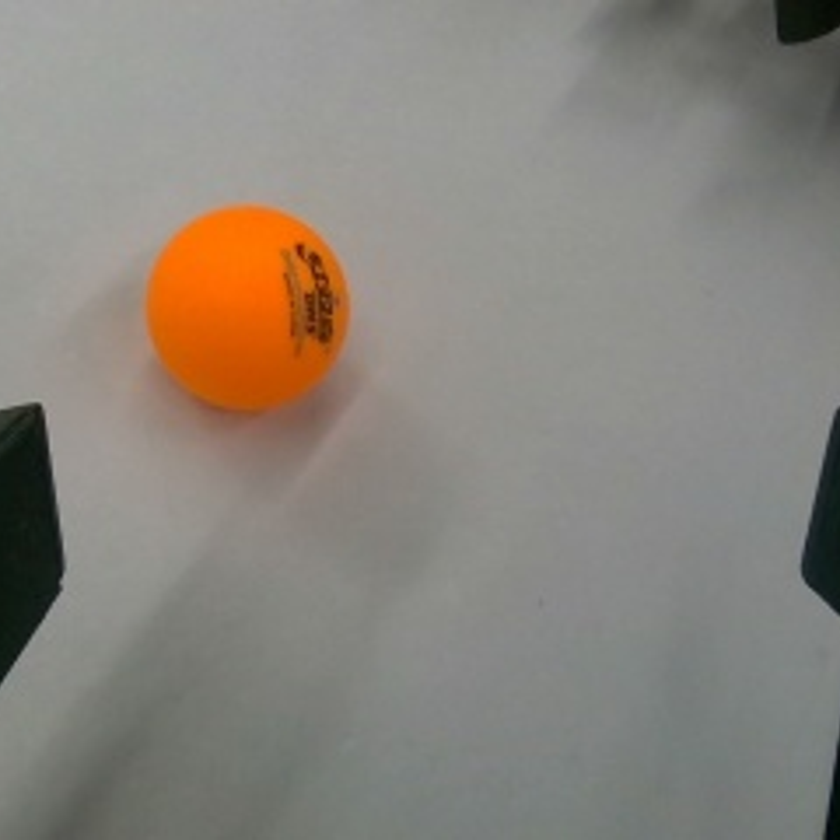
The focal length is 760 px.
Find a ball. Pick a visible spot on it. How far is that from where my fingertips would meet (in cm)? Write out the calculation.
Where the fingertips would meet: at (418, 433), depth ≈ 11.2 cm
Ball: at (246, 306), depth ≈ 13.6 cm
Forward = object depth - fingertip depth = 13.6 - 11.2 = 2.4 cm
Right of the fingertips ≈ -2.8 cm
Down from the fingertips ≈ -2.2 cm
Straight-line distance = sqrt(forward^2 + right^2 + down^2) = sqrt(2.4^2 + (-2.8)^2 + (-2.2)^2) = 4.3 cm
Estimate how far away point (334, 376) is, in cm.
17.4
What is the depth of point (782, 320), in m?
0.217
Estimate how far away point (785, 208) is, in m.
0.244
